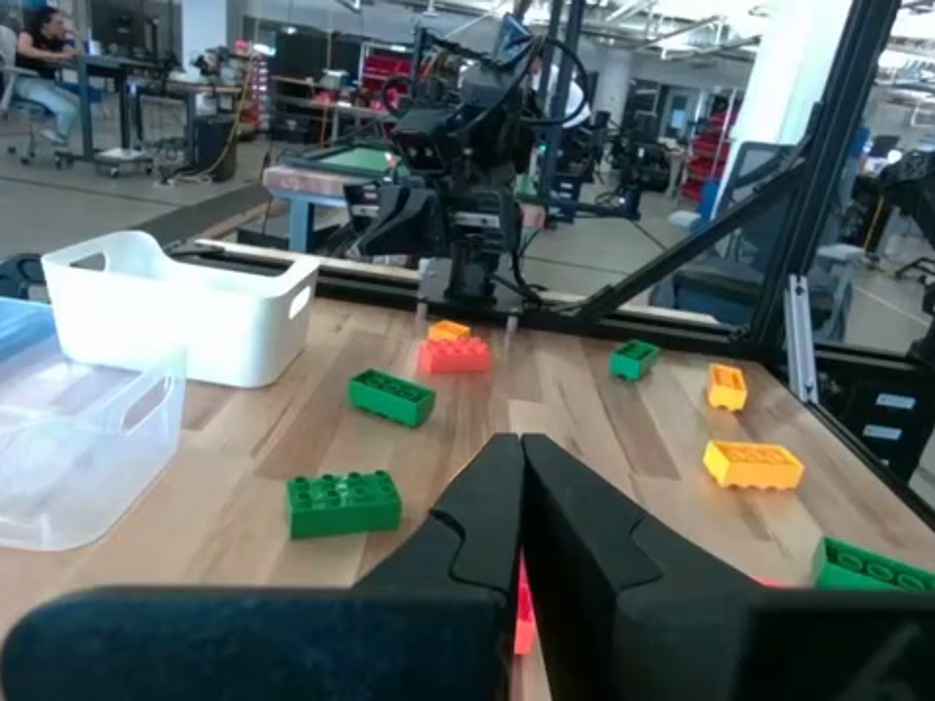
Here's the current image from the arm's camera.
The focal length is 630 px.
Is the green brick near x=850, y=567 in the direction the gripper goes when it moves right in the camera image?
Yes.

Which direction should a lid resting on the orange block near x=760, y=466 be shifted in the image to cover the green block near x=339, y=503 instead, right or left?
Left.

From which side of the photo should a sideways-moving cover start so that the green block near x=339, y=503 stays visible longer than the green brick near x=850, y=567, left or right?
Right.

